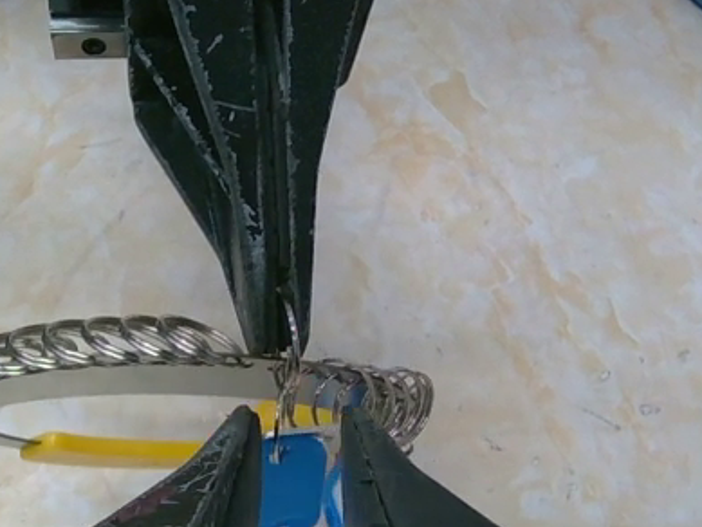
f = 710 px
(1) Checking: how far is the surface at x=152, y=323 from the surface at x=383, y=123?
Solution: Around 24.8 centimetres.
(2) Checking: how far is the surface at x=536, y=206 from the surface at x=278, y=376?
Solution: Around 24.7 centimetres.
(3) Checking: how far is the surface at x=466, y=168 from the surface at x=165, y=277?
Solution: Around 16.4 centimetres.
